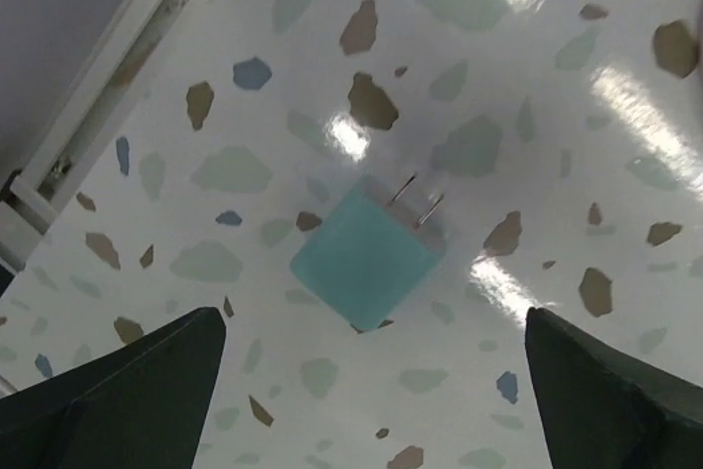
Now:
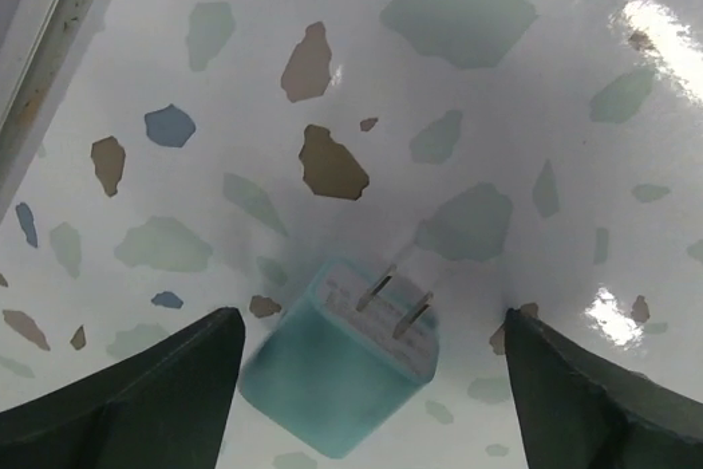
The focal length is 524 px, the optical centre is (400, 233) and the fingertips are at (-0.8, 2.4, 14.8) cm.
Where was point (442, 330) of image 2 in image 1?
[447, 237]
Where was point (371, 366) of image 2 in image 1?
[399, 242]
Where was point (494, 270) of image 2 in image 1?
[488, 183]
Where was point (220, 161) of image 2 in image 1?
[287, 100]
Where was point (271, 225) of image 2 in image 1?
[320, 152]
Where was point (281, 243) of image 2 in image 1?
[327, 166]
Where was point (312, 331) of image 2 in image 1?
[355, 215]
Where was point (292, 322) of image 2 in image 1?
[337, 213]
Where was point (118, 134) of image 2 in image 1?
[211, 80]
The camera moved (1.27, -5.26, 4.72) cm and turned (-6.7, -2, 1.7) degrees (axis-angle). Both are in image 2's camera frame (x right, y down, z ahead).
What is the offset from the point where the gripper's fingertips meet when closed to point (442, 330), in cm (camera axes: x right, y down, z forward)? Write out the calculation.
Match in image 1: (447, 237)
Lens distortion: small
With the camera's turn undone = (447, 237) rotated by (6.7, 2, -1.7) degrees = (465, 174)
Parallax in y = 174 - 330 = -156 px
Pixels from centre = 174 - 233 = -59 px
Depth = (focal length * move down - pixels from centre * move ahead) / parallax = (524 * (-5.26) - (-59) * 4.72) / (-156) = (-2756.24 - (-278.48)) / (-156) = -2477.76 / (-156) = 15.9 cm
Right of the camera = (x - centre x) * depth / focal length = (442 - 400) * 15.9 / 524 = 1.3 cm
Down from the camera = (y - centre y) * depth / focal length = (330 - 233) * 15.9 / 524 = 2.9 cm
Offset = (right, down, depth) - fingertips = (1.3, 2.9, 15.9) - (-0.8, 2.4, 14.8) = (2.1, 0.5, 1.1) cm
Between the fingers? maybe
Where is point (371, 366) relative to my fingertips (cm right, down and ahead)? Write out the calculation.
Match in image 1: (399, 242)
Lens distortion: small
With the camera's turn undone = (399, 242) rotated by (6.7, 2, -1.7) degrees = (417, 180)
Parallax in y = 180 - 366 = -186 px
Pixels from centre = 180 - 233 = -53 px
Depth = (focal length * move down - pixels from centre * move ahead) / parallax = (524 * (-5.26) - (-53) * 4.72) / (-186) = (-2756.24 - (-250.16)) / (-186) = -2506.08 / (-186) = 13.5 cm
Right of the camera = (x - centre x) * depth / focal length = (371 - 400) * 13.5 / 524 = -0.7 cm
Down from the camera = (y - centre y) * depth / focal length = (366 - 233) * 13.5 / 524 = 3.4 cm
Offset = (right, down, depth) - fingertips = (-0.7, 3.4, 13.5) - (-0.8, 2.4, 14.8) = (0.1, 1.0, -1.3) cm
Between the fingers? yes
